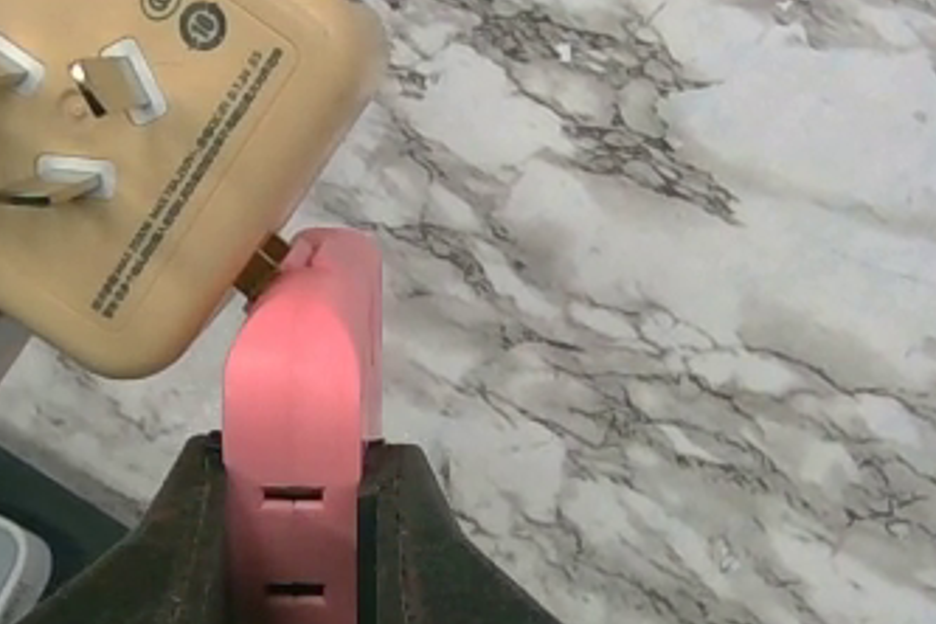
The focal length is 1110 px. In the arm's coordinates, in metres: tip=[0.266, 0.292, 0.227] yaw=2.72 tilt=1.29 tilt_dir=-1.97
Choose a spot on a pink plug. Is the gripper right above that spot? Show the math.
Pink plug: pixel (302, 397)
Spot straight below the gripper: (325, 470)
Offset right in the picture ~ 0.001 m
Offset up in the picture ~ 0.001 m
Picture right, in the arm's axes = (cos(yaw), sin(yaw)) = (cos(2.72), sin(2.72)) = (-0.912, 0.409)
Picture up, in the arm's axes = (-sin(yaw), cos(yaw)) = (-0.409, -0.912)
Move = offset right * picture right + offset up * picture up = 0.001 * (-0.912, 0.409) + 0.001 * (-0.409, -0.912) = (-0.001, -0.001) m
Goal = tip + move = (0.266, 0.292) + (-0.001, -0.001) = (0.265, 0.291) m
Length of the move = sqrt((-0.001)**2 + (-0.001)**2) = 0.001 m
Lined up (within 0.02 m)? 0.001 < 0.02, so yes
